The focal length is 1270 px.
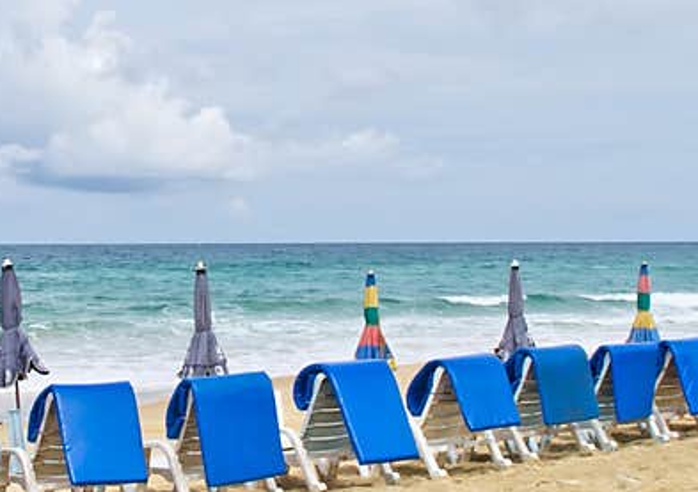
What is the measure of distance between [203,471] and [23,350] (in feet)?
7.04

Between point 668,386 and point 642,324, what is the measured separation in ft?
5.64

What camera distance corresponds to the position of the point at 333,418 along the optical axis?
30.7 ft

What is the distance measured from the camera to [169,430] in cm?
876

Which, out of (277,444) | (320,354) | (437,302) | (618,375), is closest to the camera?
(277,444)

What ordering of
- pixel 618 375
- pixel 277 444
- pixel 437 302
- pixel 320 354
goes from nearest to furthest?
pixel 277 444
pixel 618 375
pixel 320 354
pixel 437 302

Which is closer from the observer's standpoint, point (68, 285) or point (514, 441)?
point (514, 441)

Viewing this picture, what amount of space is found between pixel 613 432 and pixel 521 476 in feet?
8.87

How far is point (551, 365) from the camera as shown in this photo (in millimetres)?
10643

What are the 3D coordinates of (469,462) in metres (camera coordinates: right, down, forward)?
(0.96, 1.74, 10.32)

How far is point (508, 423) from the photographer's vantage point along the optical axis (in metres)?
10.1

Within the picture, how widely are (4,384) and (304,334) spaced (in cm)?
2227

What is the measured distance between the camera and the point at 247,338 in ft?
98.5

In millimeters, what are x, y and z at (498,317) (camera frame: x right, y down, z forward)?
(4406, 2137, 38628)

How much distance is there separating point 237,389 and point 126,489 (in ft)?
3.62

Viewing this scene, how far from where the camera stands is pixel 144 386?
1897 centimetres

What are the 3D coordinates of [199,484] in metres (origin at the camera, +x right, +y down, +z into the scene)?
(-1.05, 1.67, 8.82)

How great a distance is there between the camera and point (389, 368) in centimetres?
971

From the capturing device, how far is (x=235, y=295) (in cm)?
4401

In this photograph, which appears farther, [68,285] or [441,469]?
[68,285]

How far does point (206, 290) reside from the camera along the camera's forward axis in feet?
36.9

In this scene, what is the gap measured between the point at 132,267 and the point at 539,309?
996 inches
